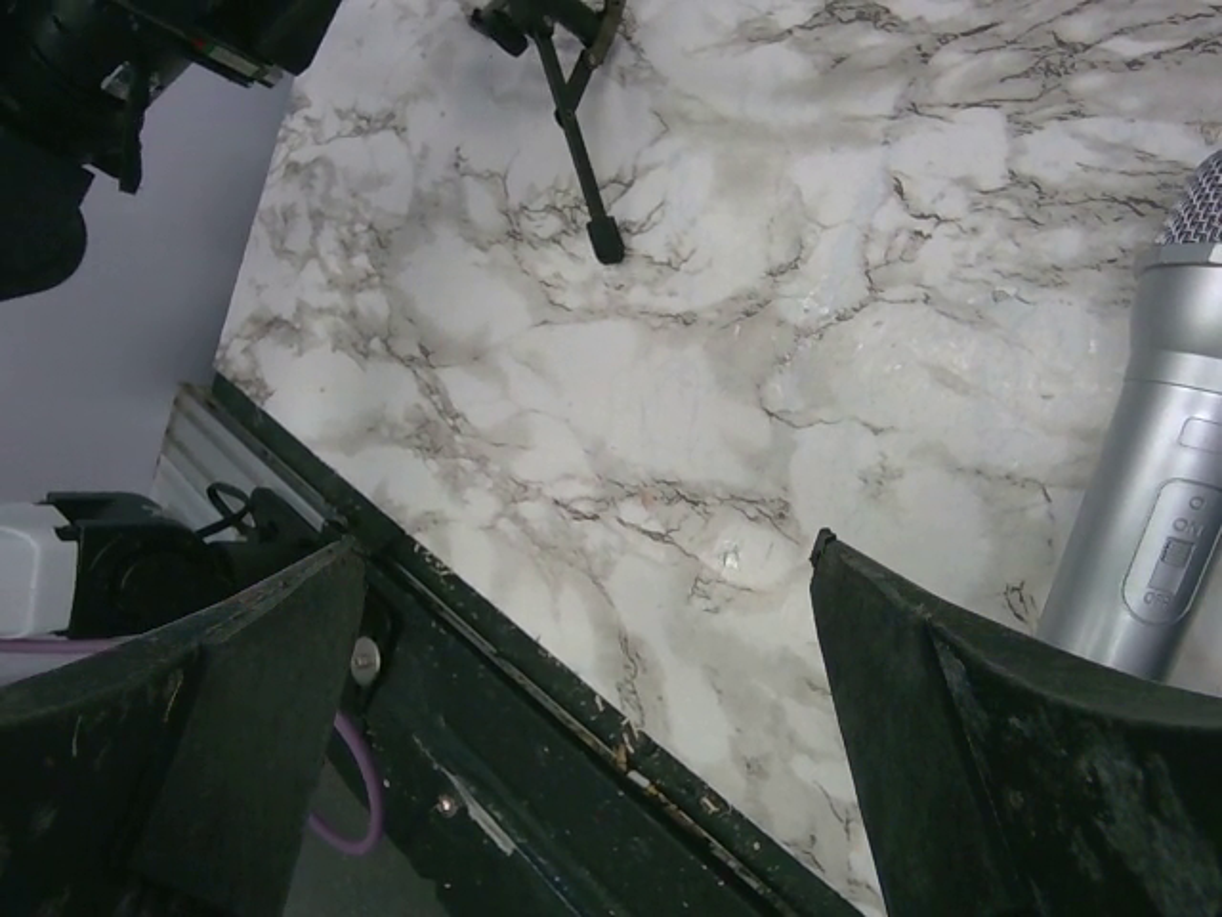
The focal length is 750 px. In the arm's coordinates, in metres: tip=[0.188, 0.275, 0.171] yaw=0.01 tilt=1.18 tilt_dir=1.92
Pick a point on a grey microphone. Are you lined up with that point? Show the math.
Grey microphone: at (1138, 553)
Going straight down, the gripper lands at: (874, 578)
Gap right in the picture ≈ 0.083 m
Gap up in the picture ≈ 0.003 m
Picture right, in the arm's axes = (cos(yaw), sin(yaw)) = (cos(0.01), sin(0.01)) = (1.000, 0.010)
Picture up, in the arm's axes = (-sin(yaw), cos(yaw)) = (-0.010, 1.000)
Move = gap right * picture right + gap up * picture up = 0.083 * (1.000, 0.010) + 0.003 * (-0.010, 1.000) = (0.083, 0.004) m
Target = tip + move = (0.188, 0.275) + (0.083, 0.004) = (0.271, 0.279) m
Distance to move = sqrt(0.083^2 + 0.004^2) = 0.083 m
Lined up (within 0.02 m)? 0.083 >= 0.02, so no
